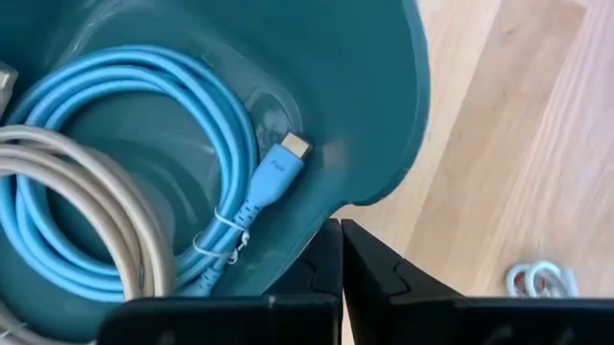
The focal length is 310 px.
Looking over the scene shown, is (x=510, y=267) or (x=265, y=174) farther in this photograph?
(x=510, y=267)

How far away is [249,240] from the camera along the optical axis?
18.0 centimetres

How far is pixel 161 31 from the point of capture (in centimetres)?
17.5

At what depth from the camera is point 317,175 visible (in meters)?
0.176

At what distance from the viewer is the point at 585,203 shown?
0.604 feet

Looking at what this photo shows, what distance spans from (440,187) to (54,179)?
20.6 cm

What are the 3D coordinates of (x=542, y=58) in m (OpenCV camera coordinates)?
(0.137, -0.068, 0.180)

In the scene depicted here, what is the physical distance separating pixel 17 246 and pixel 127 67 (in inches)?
4.53

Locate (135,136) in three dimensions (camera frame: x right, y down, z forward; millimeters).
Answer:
(-101, -23, 179)

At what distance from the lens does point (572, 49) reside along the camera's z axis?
0.590 feet

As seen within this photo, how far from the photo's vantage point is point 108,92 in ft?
0.560

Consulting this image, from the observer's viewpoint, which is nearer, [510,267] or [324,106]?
[324,106]

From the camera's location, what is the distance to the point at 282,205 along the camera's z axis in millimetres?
180

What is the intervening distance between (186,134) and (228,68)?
0.148 feet

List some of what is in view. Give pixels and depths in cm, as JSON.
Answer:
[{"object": "light blue coil", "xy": [145, 163], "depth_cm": 18.1}, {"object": "beige coil", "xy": [87, 211], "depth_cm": 15.0}]

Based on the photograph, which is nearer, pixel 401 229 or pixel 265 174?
pixel 265 174

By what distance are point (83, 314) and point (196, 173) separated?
10.8 cm

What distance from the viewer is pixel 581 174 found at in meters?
0.183
